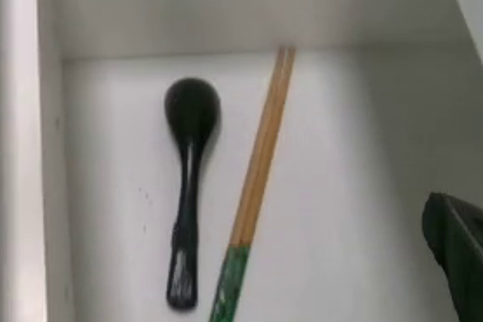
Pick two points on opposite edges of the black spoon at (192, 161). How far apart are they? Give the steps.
True span ≈ 15.3 cm
Edges: (192, 79), (192, 307)
Span in the image = 307 - 79 = 228 px
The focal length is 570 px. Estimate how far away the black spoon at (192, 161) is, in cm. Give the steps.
Distance = focal length · true span / span in the image = 570 · 15.3 / 228 = 38.2 cm
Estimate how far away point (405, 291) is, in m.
0.36
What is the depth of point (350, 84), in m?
0.41
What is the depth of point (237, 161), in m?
0.39
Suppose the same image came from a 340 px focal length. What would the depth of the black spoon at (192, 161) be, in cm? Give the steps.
Distance = focal length · true span / span in the image = 340 · 15.3 / 228 = 22.8 cm
